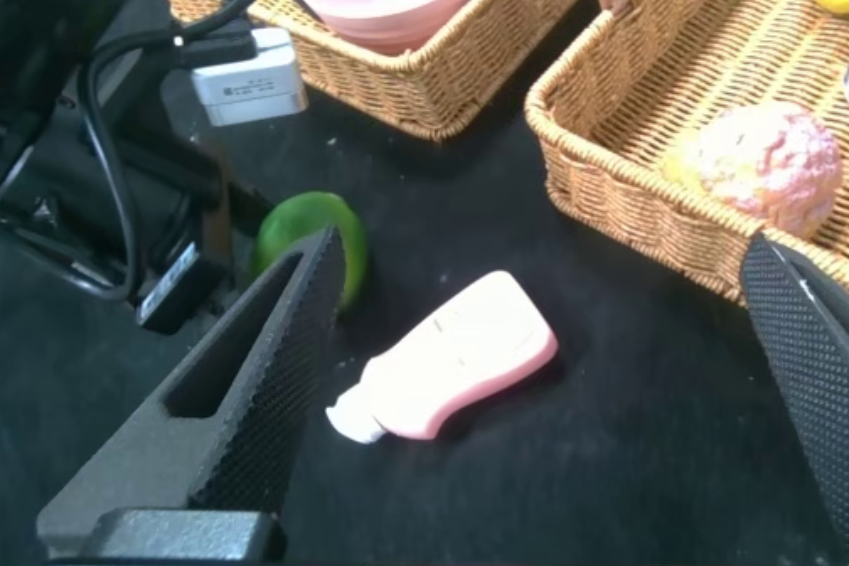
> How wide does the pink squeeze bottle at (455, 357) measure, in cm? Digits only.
4.6
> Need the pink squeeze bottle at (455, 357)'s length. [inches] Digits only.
4.5
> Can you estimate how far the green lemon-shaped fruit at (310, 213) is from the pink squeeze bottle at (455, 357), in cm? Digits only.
11.4
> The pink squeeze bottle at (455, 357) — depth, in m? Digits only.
0.263
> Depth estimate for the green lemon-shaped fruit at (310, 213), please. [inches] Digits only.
11.6
